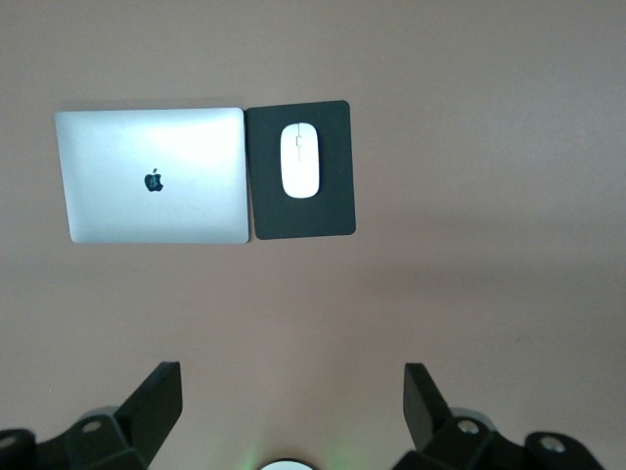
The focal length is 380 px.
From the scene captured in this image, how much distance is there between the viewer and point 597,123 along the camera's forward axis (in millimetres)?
567

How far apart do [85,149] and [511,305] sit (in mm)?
739

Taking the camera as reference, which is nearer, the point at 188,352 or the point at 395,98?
the point at 395,98

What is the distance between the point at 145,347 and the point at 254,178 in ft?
1.179

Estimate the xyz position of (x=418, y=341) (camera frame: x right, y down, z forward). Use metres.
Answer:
(0.174, 0.173, 0.644)

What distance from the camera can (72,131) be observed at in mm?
599

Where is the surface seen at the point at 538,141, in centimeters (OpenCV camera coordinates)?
(34.0, -15.0, 57.6)

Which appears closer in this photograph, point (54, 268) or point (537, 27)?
point (537, 27)

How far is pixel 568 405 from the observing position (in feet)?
2.143

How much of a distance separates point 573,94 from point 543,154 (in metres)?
0.094

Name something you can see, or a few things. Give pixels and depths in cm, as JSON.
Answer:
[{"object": "closed silver laptop", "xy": [152, 176], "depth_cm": 60.4}, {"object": "white mouse", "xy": [299, 161], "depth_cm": 58.9}]

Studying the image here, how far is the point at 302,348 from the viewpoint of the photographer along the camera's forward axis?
0.656 metres

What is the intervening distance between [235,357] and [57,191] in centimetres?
40.9

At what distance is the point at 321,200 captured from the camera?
607 mm

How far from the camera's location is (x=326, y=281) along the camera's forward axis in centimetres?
63.2

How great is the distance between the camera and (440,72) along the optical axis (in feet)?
1.851

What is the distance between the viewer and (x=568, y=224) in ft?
1.958
